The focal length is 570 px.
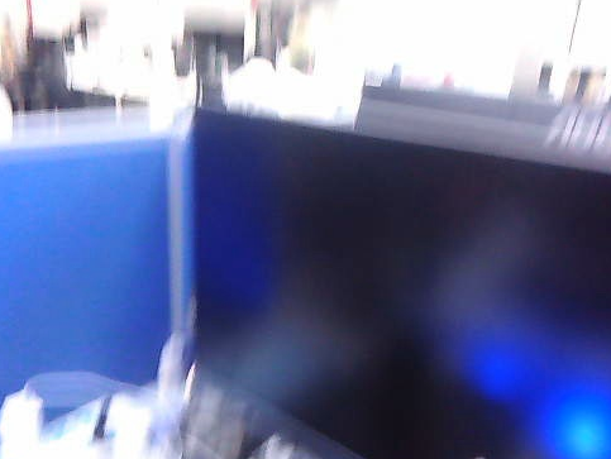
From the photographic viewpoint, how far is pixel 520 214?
1.333ft

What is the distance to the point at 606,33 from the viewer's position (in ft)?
8.86

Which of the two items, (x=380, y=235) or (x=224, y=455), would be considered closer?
(x=380, y=235)

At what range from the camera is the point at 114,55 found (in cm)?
303.0

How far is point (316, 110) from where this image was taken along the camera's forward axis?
503 millimetres

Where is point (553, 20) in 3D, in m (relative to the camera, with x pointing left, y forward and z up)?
(-1.204, 2.853, 1.013)

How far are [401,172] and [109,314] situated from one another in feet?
1.91

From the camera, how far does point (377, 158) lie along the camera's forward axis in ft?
1.53

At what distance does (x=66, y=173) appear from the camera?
75.2 centimetres

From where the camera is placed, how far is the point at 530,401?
17.03 inches

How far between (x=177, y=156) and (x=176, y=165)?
0.01 m

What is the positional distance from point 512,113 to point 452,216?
92mm

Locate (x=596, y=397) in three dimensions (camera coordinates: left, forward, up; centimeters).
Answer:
(-20.3, 40.2, -11.7)

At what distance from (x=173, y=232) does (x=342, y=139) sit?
508 mm

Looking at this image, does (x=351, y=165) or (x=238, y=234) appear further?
(x=238, y=234)

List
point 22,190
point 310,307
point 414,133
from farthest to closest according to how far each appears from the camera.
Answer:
point 22,190 > point 310,307 > point 414,133

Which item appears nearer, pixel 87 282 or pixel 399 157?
pixel 399 157

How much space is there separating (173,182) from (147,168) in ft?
0.18

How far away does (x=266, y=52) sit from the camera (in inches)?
133.10

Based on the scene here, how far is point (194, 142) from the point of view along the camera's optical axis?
23.62 inches

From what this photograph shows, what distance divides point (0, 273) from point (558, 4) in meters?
2.88

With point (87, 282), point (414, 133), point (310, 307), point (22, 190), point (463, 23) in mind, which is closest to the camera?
point (414, 133)

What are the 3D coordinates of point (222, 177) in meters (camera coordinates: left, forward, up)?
(0.085, 0.586, 0.053)
